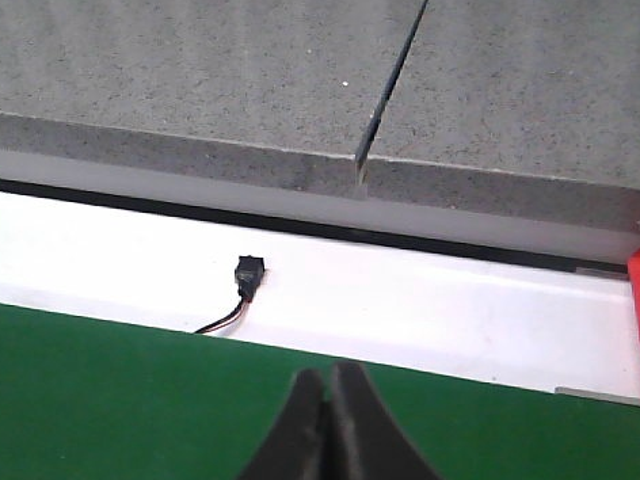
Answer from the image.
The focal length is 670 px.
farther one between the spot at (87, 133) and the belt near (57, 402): the spot at (87, 133)
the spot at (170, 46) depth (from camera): 653 millimetres
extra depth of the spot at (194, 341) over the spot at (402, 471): 323 millimetres
